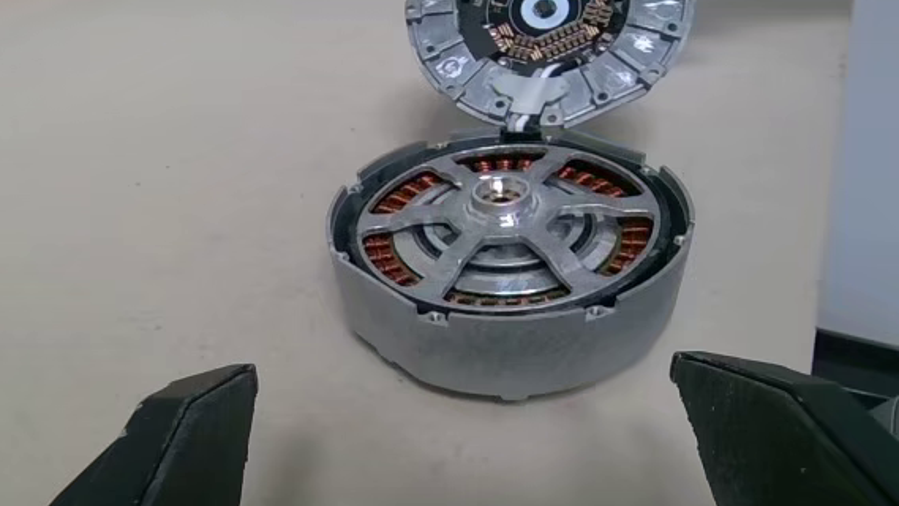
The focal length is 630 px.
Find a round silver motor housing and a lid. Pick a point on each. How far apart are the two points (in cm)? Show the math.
Round silver motor housing: at (514, 345), depth ≈ 13.3 cm
Lid: at (542, 27), depth ≈ 19.2 cm
Difference in the image plane ≈ 9.7 cm
Depth difference = 19.2 − 13.3 = 5.9 cm
Total distance = √(difference in the image plane² + depth difference²) = √(9.7² + 5.9²) = 11.4 cm
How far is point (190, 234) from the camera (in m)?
0.216
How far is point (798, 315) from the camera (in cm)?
16.1
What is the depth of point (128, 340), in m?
0.180
